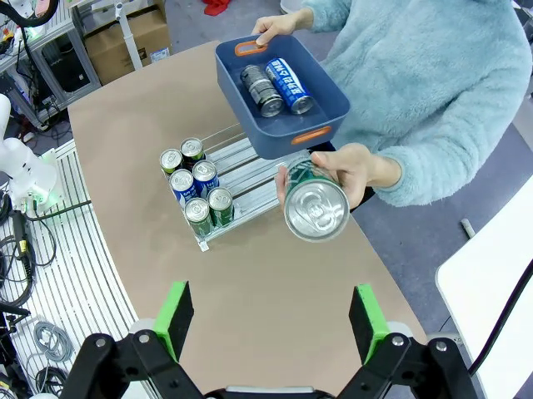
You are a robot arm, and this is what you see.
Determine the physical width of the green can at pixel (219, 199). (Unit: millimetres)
46 millimetres or so.
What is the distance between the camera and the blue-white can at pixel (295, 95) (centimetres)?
57.0 centimetres, roughly.
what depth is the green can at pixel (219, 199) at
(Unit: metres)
Its depth is about 0.607 metres.
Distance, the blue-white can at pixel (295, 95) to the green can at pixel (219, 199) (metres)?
Roughly 0.261 metres in a straight line.
